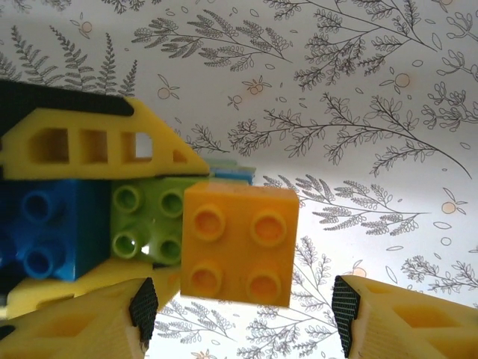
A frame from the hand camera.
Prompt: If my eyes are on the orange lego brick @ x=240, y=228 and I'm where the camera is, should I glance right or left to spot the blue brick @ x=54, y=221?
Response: left

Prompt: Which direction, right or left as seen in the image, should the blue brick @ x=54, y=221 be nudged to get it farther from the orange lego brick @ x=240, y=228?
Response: left

